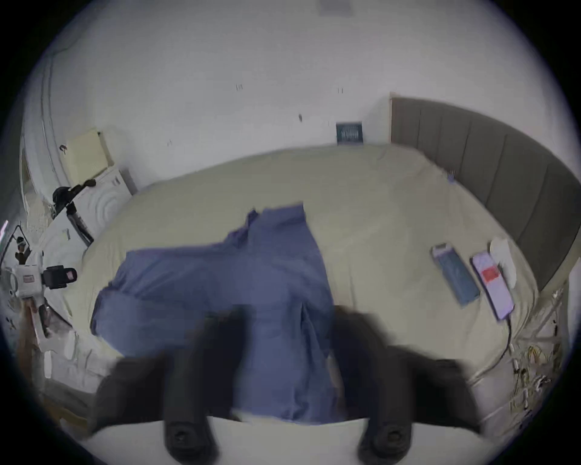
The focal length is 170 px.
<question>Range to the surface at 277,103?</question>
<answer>I'd estimate 0.855 m.</answer>
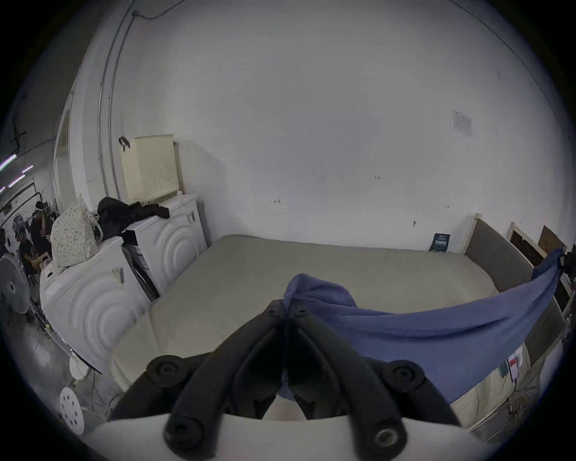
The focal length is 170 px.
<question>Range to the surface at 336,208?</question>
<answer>I'd estimate 1.071 m.</answer>
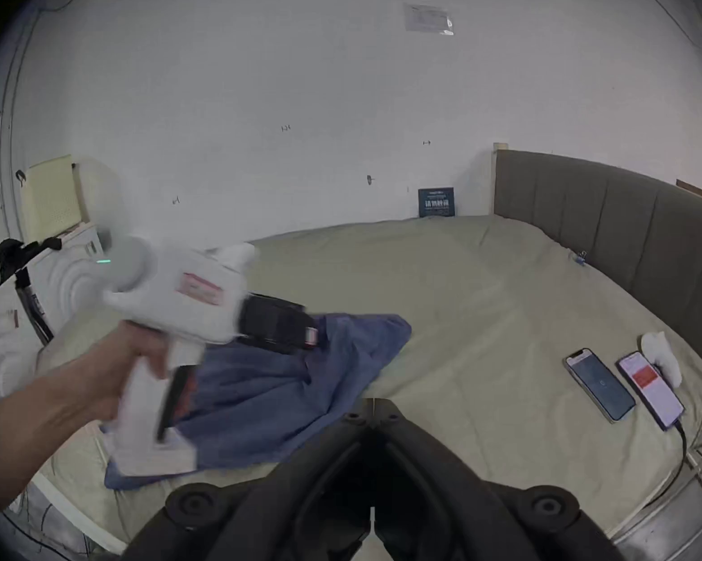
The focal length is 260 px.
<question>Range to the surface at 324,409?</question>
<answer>I'd estimate 0.315 m.</answer>
